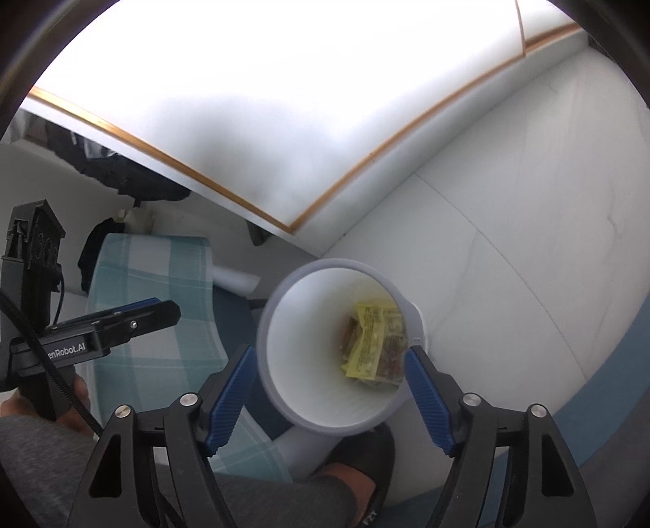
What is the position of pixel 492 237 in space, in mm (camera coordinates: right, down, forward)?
(305, -84, 398)

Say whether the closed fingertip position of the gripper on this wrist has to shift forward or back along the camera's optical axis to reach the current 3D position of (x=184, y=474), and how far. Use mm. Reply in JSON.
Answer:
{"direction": "back", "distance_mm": 89}

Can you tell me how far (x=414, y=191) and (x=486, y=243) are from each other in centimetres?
19.2

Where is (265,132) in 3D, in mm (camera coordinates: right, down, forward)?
(-91, -207, 294)

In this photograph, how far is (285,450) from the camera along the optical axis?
29.8 cm

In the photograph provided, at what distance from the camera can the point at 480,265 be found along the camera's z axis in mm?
402

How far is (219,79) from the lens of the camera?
20.1 cm

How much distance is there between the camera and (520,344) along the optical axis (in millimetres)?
333

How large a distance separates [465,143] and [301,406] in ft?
2.032

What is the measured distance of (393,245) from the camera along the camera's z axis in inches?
19.75

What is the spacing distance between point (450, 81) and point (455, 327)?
0.476 metres

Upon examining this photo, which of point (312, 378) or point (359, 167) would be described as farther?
point (359, 167)

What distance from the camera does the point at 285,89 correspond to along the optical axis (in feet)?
0.835

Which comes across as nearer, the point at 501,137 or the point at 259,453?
the point at 259,453

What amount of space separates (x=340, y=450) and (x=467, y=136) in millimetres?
712

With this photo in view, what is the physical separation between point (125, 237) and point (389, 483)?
0.624 m

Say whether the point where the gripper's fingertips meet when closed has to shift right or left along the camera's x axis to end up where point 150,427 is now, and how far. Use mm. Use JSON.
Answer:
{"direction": "left", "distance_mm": 60}

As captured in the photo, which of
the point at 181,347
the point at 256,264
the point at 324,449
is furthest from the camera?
the point at 256,264

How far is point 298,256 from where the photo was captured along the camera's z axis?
62.1 cm

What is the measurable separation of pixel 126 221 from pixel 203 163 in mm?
1457

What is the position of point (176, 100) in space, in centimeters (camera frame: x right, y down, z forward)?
(-18.2, -21.3, 19.3)

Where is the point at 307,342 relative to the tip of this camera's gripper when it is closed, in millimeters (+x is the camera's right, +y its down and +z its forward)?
(-38, 57, 247)

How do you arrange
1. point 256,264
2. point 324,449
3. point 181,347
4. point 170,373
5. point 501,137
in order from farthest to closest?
point 256,264, point 501,137, point 324,449, point 181,347, point 170,373

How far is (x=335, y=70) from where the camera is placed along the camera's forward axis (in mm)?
254

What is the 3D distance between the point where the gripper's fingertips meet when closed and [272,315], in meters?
0.198

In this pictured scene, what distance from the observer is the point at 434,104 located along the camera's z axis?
0.366 metres

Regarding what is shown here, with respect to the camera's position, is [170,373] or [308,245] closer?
[170,373]
